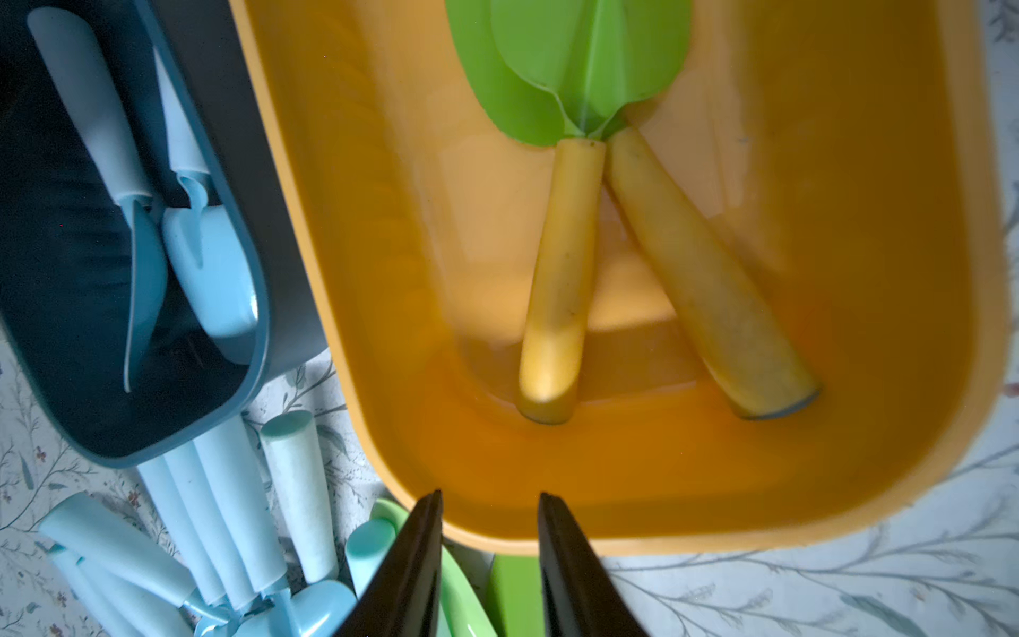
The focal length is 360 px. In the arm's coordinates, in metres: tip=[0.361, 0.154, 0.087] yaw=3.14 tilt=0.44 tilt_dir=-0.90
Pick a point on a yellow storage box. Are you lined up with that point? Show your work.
Yellow storage box: at (385, 276)
Going straight down, the gripper lands at: (533, 427)
Offset right in the image ≈ -0.059 m
Offset up in the image ≈ 0.057 m
Image right, in the arm's axes = (cos(yaw), sin(yaw)) = (cos(3.14), sin(3.14)) = (-1.000, 0.002)
Image up, in the arm's axes = (-sin(yaw), cos(yaw)) = (-0.002, -1.000)
Move = offset right × image right + offset up × image up = -0.059 × (-1.000, 0.002) + 0.057 × (-0.002, -1.000) = (0.059, -0.057) m
Goal = tip + move = (0.361, 0.154) + (0.059, -0.057) = (0.420, 0.097) m
Length of the move = √(0.059² + (-0.057)²) = 0.082 m
Lined up (within 0.02 m)? 0.082 ≥ 0.02, so no
